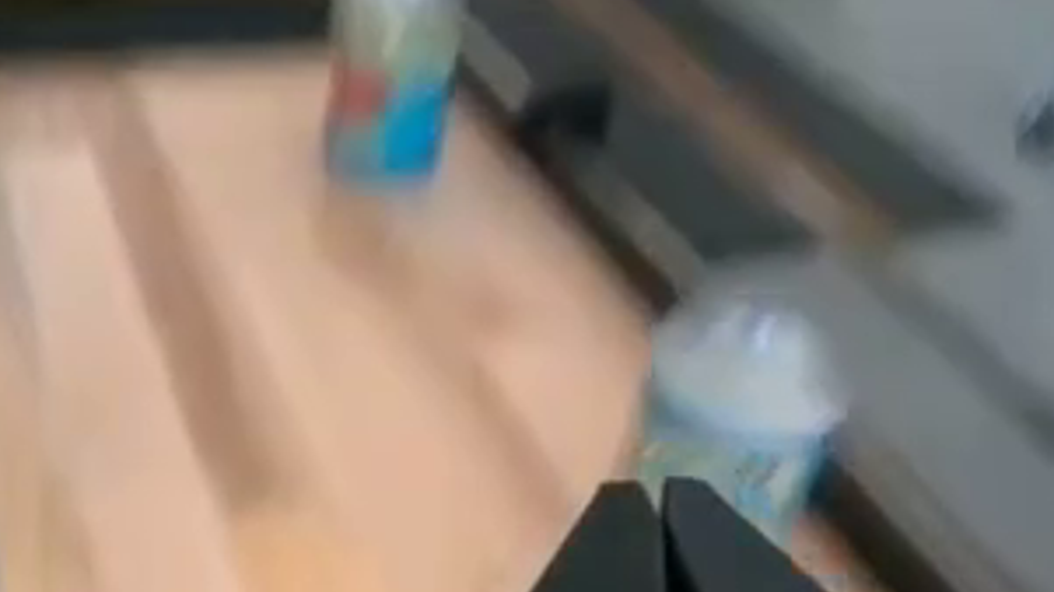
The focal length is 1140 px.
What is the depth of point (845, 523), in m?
0.456
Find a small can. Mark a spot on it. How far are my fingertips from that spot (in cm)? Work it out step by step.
Where the fingertips would meet: at (633, 541), depth ≈ 10.9 cm
Small can: at (397, 1), depth ≈ 56.6 cm
Ahead = object depth − fingertip depth = 56.6 − 10.9 = 45.7 cm
Right of the fingertips ≈ -7.3 cm
Down from the fingertips ≈ -19.0 cm
Distance = √(ahead² + right² + down²) = √(45.7² + (-7.3)² + (-19.0)²) = 50.0 cm
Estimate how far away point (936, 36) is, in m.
3.665
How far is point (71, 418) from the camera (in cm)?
43.8
